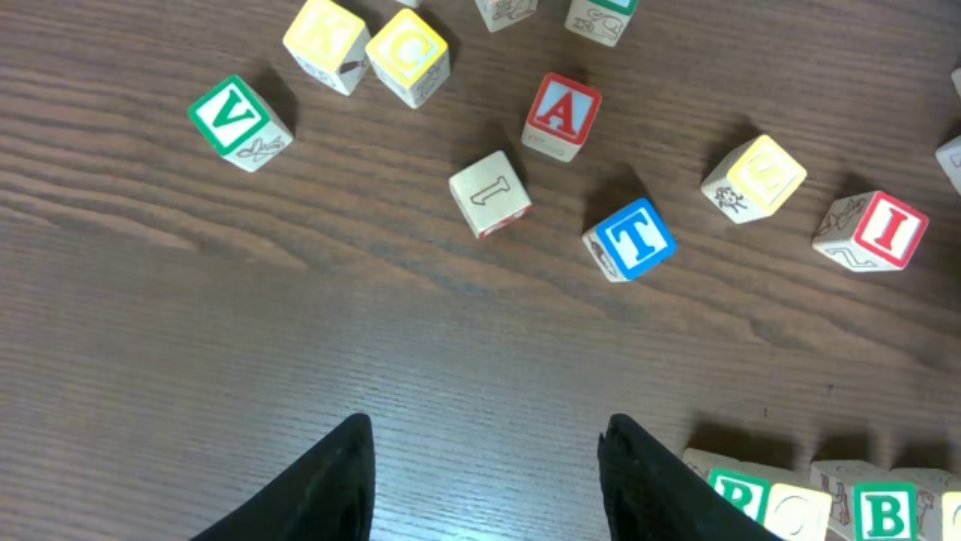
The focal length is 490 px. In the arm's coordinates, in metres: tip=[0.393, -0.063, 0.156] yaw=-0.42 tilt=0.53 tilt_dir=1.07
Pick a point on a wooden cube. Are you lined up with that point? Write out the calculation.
Wooden cube: pixel (488, 190)
Spot straight below the gripper: (469, 356)
Gap right in the picture ≈ 0.008 m
Gap up in the picture ≈ 0.080 m
Picture right, in the arm's axes = (cos(yaw), sin(yaw)) = (cos(-0.42), sin(-0.42)) = (0.913, -0.408)
Picture up, in the arm's axes = (-sin(yaw), cos(yaw)) = (0.408, 0.913)
Move = gap right × picture right + gap up × picture up = 0.008 × (0.913, -0.408) + 0.080 × (0.408, 0.913) = (0.040, 0.070) m
New position = tip + move = (0.393, -0.063) + (0.040, 0.070) = (0.433, 0.007) m
Distance to move = √(0.040² + 0.070²) = 0.081 m
Lined up (within 0.02 m)? 0.081 ≥ 0.02, so no
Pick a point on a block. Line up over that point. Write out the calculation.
Block: pixel (234, 119)
Spot straight below the gripper: (469, 356)
Gap right in the picture ≈ -0.112 m
Gap up in the picture ≈ 0.113 m
Picture right, in the arm's axes = (cos(yaw), sin(yaw)) = (cos(-0.42), sin(-0.42)) = (0.913, -0.408)
Picture up, in the arm's axes = (-sin(yaw), cos(yaw)) = (0.408, 0.913)
Move = gap right × picture right + gap up × picture up = -0.112 × (0.913, -0.408) + 0.113 × (0.408, 0.913) = (-0.056, 0.149) m
New position = tip + move = (0.393, -0.063) + (-0.056, 0.149) = (0.337, 0.086) m
Distance to move = √((-0.056)² + 0.149²) = 0.159 m
Lined up before the move (within 0.02 m)? 0.159 ≥ 0.02, so no
